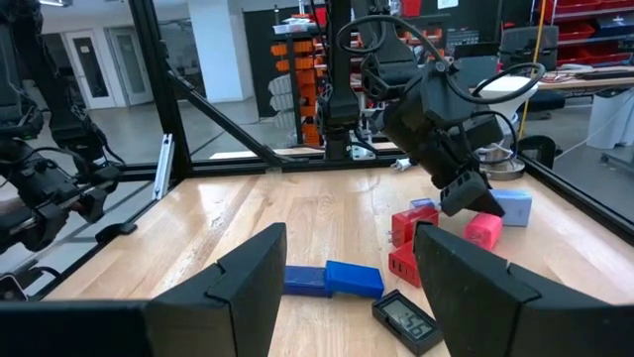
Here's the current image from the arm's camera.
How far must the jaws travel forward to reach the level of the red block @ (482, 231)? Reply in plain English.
Roughly 24.8 cm.
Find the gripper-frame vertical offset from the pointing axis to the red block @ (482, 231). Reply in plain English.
The gripper should go 13.9 cm down.
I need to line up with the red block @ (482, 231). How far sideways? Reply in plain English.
Looks like 19.1 cm right.
